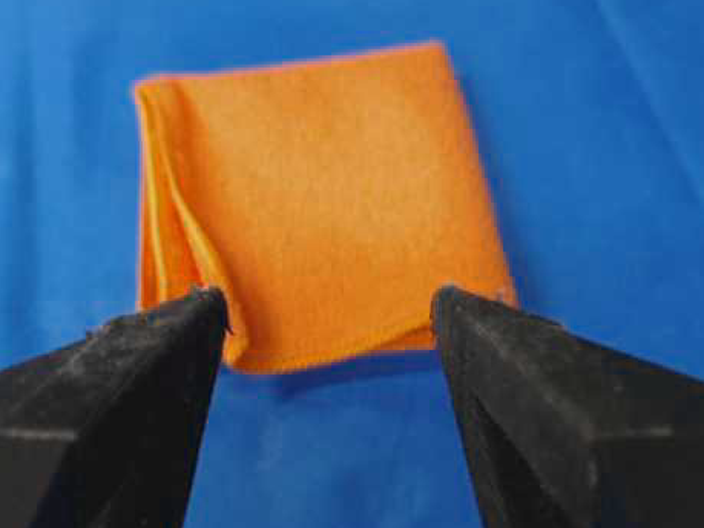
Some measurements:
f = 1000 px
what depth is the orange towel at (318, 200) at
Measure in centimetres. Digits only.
40.3

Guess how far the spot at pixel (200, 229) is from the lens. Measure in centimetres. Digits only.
38.7

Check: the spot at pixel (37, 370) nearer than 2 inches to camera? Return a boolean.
false

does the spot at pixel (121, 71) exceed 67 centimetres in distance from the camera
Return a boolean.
false

